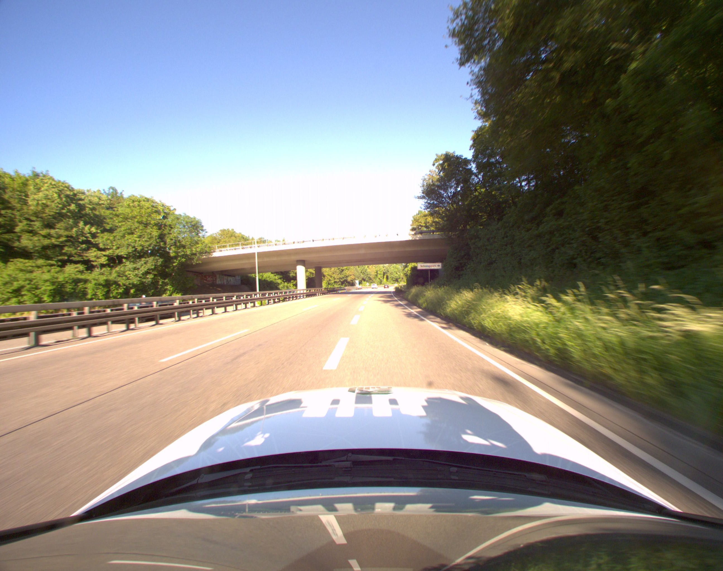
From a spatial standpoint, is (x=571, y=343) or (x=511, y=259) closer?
(x=571, y=343)

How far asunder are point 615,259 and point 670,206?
7.14 ft

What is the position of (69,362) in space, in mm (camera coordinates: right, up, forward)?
(-6129, -1603, 5587)

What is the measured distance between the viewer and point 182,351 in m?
6.46

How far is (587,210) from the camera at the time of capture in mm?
9475

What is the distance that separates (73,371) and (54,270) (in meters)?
31.5

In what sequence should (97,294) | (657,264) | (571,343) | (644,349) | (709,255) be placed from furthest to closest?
(97,294)
(657,264)
(709,255)
(571,343)
(644,349)

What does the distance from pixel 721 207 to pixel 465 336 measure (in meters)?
7.22

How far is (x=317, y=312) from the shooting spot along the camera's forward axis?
15.8 metres

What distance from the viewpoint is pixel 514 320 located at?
592cm

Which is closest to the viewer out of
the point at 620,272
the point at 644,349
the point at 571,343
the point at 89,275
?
the point at 644,349

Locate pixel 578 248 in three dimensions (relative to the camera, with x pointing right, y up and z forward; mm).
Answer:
(8236, 1354, 10503)

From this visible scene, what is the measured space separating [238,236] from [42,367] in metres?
76.3

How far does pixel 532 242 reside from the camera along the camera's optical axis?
44.5ft

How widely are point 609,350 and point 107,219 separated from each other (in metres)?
49.1

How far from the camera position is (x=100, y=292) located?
26318 mm

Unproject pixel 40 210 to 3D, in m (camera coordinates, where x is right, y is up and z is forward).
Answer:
(-32.14, 7.09, 26.67)

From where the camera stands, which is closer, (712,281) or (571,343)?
(571,343)

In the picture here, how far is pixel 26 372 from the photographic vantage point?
4961mm

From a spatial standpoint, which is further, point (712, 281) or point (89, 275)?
point (89, 275)

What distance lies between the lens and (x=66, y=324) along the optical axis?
25.5ft

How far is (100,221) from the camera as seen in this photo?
3487 centimetres

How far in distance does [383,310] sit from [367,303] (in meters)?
6.11
